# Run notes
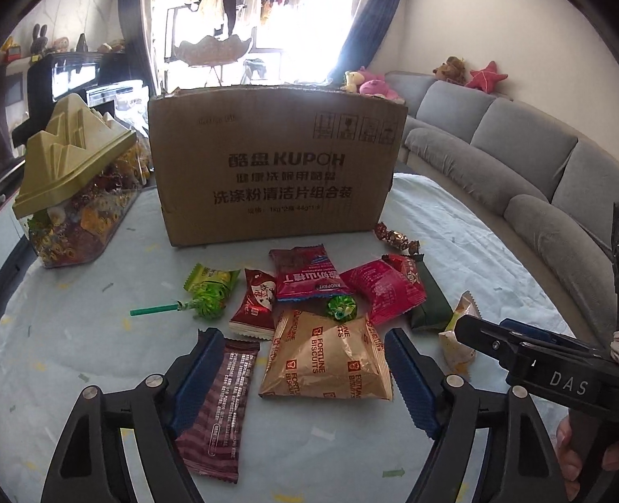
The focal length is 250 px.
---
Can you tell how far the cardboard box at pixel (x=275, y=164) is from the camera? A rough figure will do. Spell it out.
twenty centimetres

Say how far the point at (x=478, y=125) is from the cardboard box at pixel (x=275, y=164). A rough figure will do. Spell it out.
one hundred seventy-six centimetres

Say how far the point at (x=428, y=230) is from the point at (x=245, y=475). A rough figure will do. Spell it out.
thirty-three centimetres

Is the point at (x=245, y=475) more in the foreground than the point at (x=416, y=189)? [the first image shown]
yes

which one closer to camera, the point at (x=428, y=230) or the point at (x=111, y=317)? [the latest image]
the point at (x=111, y=317)

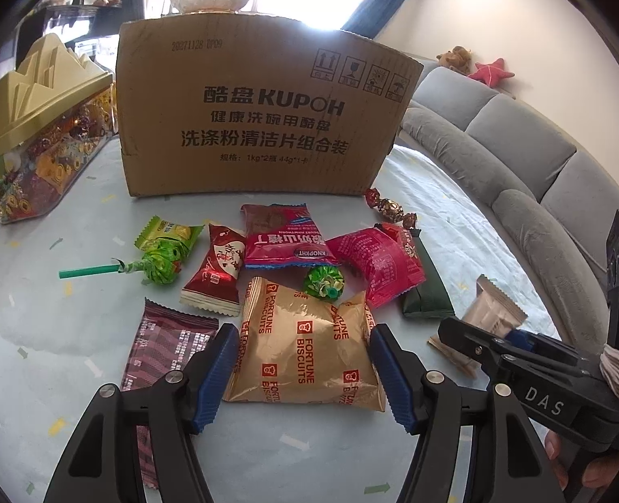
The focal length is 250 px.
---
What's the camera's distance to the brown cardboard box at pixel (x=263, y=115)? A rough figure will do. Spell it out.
sixteen centimetres

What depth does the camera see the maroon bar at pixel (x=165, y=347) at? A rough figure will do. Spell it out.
ten centimetres

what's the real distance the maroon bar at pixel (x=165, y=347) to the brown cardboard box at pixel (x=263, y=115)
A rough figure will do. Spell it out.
sixteen centimetres

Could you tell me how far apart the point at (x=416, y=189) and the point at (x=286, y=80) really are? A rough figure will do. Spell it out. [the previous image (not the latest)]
four hundred four centimetres

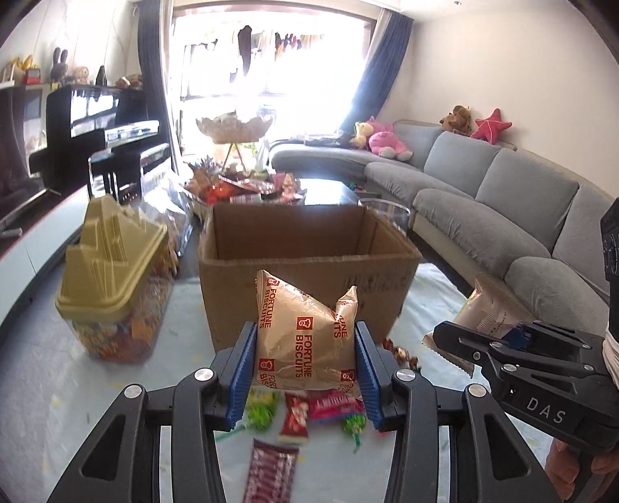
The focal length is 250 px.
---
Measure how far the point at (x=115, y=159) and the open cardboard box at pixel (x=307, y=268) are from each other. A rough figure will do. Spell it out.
two hundred eight centimetres

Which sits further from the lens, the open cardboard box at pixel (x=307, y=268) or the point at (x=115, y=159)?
the point at (x=115, y=159)

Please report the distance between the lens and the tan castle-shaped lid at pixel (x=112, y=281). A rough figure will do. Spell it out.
twenty-one centimetres

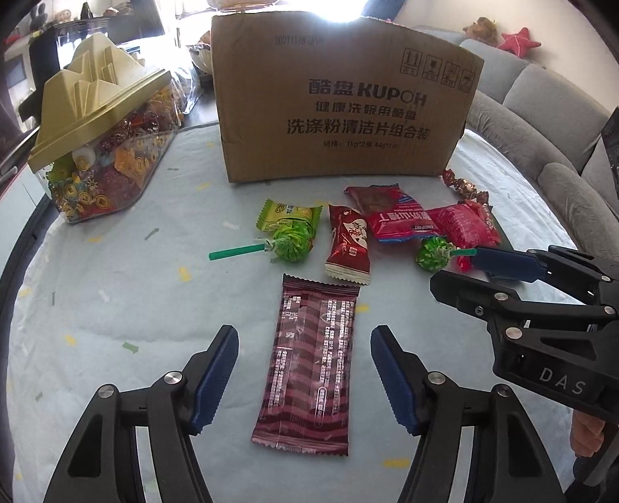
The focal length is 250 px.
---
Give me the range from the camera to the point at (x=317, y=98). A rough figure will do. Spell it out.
sixteen centimetres

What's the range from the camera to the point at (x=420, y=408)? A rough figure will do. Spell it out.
six centimetres

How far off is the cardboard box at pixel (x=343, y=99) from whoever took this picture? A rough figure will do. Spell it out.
sixteen centimetres

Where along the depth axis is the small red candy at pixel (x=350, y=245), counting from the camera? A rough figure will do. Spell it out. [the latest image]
fifteen centimetres

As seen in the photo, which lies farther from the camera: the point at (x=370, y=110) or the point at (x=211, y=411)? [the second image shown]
the point at (x=370, y=110)

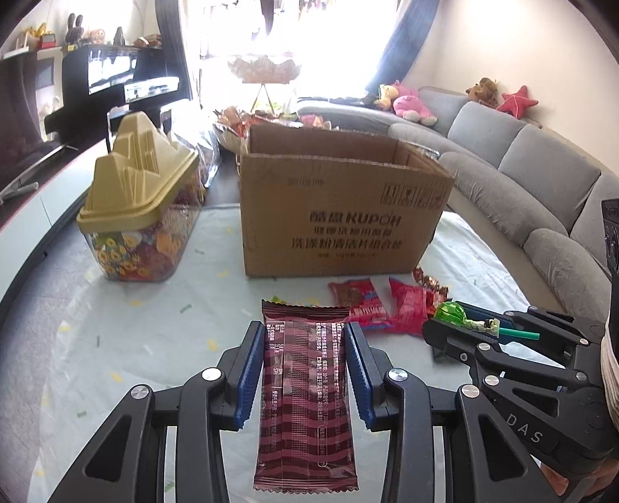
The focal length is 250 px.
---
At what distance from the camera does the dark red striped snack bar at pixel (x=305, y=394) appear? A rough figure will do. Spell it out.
ten centimetres

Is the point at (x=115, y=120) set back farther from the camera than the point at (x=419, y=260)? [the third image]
yes

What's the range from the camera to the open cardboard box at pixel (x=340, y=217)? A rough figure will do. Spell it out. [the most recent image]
twenty-five centimetres

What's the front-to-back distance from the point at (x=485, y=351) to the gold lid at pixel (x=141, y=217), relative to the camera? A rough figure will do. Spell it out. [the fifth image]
twelve centimetres

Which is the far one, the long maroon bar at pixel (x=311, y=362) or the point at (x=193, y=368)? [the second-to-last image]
the long maroon bar at pixel (x=311, y=362)

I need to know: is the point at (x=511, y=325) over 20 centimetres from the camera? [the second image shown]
no

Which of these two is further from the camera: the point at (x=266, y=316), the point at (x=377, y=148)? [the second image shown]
the point at (x=377, y=148)

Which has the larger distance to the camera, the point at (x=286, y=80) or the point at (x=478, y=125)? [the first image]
the point at (x=286, y=80)

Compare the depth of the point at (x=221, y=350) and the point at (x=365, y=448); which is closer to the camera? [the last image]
the point at (x=365, y=448)

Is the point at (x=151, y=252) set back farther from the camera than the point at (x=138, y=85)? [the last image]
no

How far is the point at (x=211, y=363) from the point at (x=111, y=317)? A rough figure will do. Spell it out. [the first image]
fourteen centimetres

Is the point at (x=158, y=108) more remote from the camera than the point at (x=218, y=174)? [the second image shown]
no

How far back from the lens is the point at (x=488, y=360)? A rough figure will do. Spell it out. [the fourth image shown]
twelve centimetres

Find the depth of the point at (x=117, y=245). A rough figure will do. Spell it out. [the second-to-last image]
sixteen centimetres

